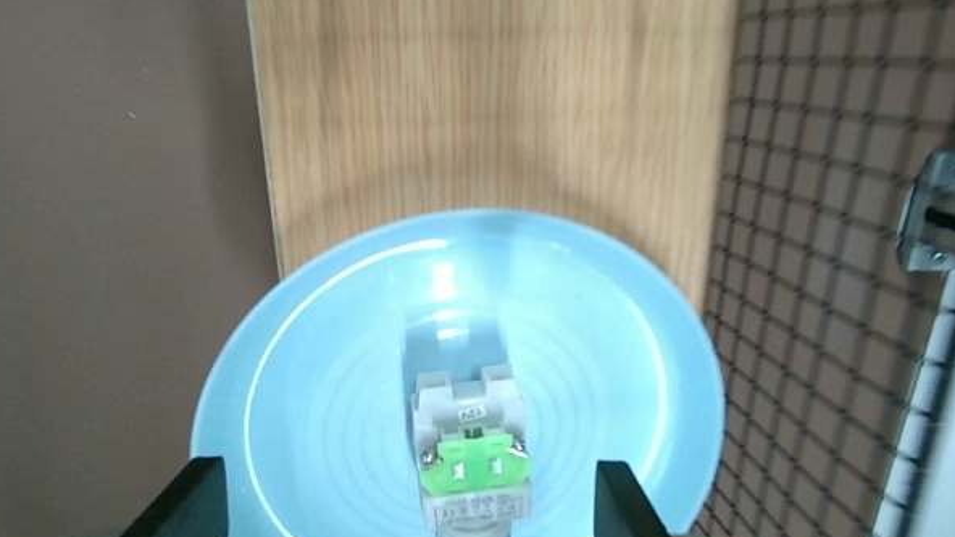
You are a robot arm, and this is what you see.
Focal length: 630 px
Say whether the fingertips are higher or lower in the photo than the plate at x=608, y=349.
lower
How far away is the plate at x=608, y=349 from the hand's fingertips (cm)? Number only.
9.1
